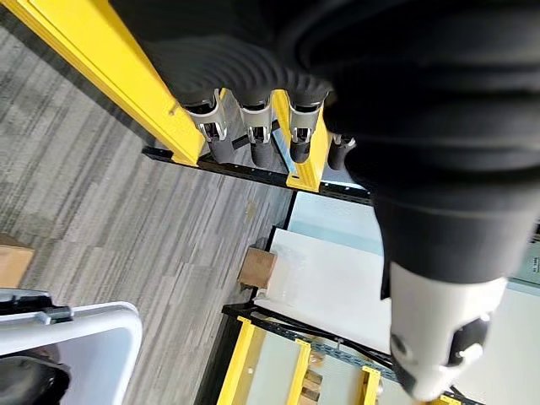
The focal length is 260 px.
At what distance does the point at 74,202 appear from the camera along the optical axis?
0.609 meters

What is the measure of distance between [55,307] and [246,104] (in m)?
0.239

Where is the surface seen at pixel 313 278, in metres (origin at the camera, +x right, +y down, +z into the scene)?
(0.244, 0.395, 1.719)

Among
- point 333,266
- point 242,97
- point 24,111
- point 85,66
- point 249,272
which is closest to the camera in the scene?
point 242,97

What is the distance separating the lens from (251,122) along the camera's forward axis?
151 mm

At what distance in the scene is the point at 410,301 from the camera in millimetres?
65

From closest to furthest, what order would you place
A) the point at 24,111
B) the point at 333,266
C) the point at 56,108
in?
the point at 24,111 → the point at 56,108 → the point at 333,266

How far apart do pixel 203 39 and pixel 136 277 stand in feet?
2.904

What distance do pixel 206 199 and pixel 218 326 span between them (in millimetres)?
701

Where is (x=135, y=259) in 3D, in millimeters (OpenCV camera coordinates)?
(-425, 127, 801)

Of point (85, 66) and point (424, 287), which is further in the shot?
point (85, 66)

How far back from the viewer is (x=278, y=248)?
5.996 feet

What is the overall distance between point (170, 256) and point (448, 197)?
38.87 inches

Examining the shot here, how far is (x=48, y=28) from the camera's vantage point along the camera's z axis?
0.357m

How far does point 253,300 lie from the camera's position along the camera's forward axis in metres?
1.707

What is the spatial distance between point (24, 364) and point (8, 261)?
0.248 metres

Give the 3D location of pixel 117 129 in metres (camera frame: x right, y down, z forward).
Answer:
(-0.404, -0.225, 0.677)

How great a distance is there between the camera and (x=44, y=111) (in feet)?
1.731

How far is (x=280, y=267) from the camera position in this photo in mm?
1771

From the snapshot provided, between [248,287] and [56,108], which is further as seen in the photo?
[248,287]

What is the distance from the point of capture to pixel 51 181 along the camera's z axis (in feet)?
1.833

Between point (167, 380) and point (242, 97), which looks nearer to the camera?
point (242, 97)

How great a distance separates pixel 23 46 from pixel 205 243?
0.792 meters
